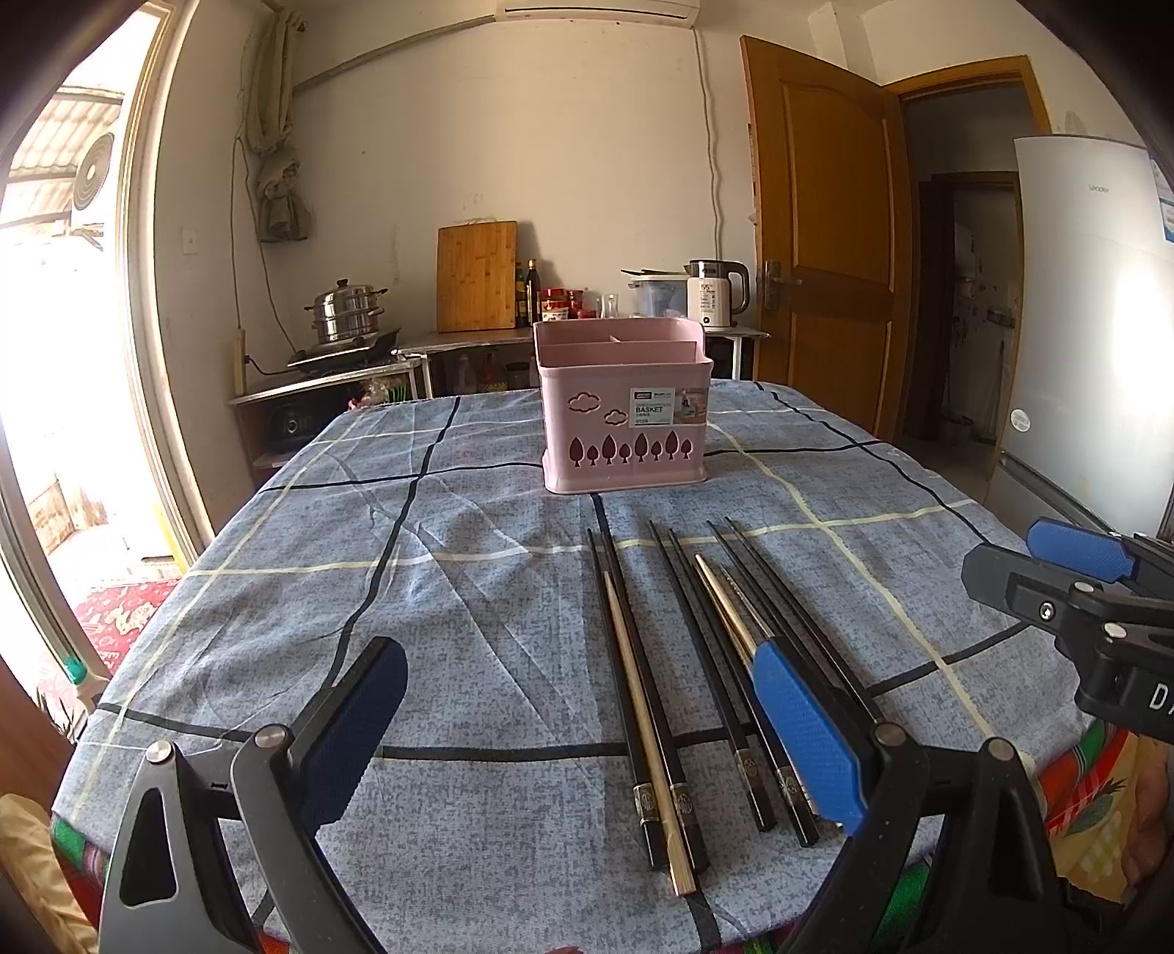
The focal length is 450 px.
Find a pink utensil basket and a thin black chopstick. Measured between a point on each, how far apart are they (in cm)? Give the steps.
Pink utensil basket: pixel (625, 385), depth ≈ 35.4 cm
Thin black chopstick: pixel (760, 806), depth ≈ 14.2 cm
Difference across the image ≈ 22.3 cm
Depth difference = 35.4 − 14.2 = 21.2 cm
Total distance = √(difference across the image² + depth difference²) = √(22.3² + 21.2²) = 30.8 cm
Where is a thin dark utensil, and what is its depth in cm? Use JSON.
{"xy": [679, 783], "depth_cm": 15.6}
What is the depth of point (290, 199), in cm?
121.0
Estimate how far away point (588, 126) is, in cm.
129.5
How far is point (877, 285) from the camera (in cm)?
134.2
